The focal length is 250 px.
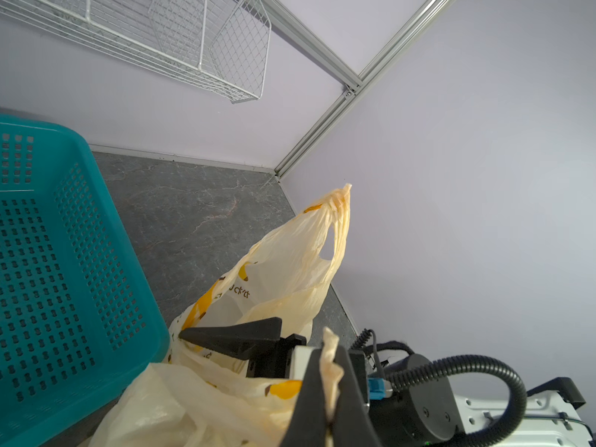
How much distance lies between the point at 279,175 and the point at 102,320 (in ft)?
2.26

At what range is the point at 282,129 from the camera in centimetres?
80.2

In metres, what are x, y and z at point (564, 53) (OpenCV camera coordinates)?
(0.587, -0.352, 0.491)

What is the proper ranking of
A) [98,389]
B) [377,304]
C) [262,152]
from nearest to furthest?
1. [98,389]
2. [377,304]
3. [262,152]

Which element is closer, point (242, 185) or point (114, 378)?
point (114, 378)

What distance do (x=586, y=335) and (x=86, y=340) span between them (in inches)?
37.60

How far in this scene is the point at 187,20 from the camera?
43.0cm

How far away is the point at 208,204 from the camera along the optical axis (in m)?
0.65

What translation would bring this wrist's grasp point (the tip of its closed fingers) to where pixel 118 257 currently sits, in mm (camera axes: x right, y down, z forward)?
(-247, -7, 270)

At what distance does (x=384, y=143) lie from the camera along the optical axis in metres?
0.74

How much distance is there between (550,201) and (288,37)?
2.260ft

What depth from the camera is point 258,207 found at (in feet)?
2.52

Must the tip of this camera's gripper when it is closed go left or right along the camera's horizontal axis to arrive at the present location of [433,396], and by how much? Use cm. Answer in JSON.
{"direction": "right", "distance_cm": 10.0}

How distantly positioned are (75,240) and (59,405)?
8.28 inches

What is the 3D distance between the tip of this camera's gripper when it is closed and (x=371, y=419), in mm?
160

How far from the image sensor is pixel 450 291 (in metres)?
0.67

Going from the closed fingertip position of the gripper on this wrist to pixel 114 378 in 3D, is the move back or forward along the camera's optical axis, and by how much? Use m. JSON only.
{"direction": "forward", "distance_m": 0.209}

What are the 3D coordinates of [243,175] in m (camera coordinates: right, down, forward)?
(-0.162, -0.139, 0.796)

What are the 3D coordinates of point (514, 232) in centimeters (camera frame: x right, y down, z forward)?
(53.6, 2.2, 57.1)

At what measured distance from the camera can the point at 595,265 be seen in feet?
1.61

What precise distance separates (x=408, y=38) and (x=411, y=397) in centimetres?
79.7

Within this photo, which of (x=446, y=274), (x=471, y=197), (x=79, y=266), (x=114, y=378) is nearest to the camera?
(x=114, y=378)

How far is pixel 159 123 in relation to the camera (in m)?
0.58

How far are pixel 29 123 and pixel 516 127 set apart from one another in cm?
90.4

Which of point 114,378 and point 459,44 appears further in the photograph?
point 459,44

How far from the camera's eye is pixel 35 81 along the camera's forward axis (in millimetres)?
423

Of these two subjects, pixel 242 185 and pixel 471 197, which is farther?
pixel 242 185
